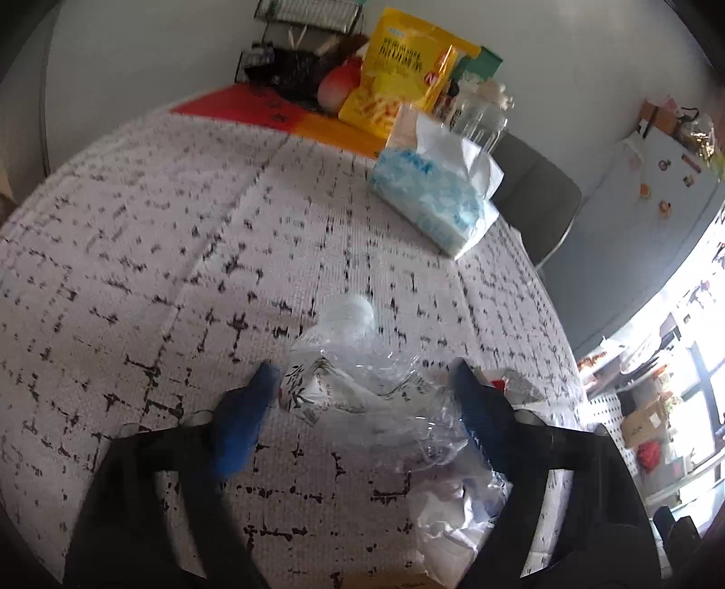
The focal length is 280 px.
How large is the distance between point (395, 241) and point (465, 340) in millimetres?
114

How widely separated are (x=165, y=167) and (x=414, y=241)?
275 mm

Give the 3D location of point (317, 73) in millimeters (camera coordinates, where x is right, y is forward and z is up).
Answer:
(-103, 502, 508)

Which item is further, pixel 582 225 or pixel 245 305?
pixel 582 225

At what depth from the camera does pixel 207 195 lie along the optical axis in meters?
0.209

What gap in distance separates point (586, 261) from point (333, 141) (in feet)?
3.639

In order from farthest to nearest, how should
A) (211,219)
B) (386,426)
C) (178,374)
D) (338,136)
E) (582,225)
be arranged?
(582,225) → (338,136) → (211,219) → (178,374) → (386,426)

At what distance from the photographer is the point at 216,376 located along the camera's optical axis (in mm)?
126

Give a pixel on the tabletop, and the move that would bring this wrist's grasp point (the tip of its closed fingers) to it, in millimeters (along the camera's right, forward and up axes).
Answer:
(181, 227), offset (-137, 46, 83)

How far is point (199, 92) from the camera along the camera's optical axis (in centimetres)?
40.3

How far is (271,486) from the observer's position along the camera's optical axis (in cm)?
10.1

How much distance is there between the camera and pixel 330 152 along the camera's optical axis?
1.170 feet

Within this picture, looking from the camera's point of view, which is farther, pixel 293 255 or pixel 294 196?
pixel 294 196

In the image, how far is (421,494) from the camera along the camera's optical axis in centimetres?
12.1

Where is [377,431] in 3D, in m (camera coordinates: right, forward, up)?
(0.006, 0.096, -0.053)

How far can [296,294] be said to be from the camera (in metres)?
0.181

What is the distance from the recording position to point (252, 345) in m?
0.146

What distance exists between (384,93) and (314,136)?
0.198 metres
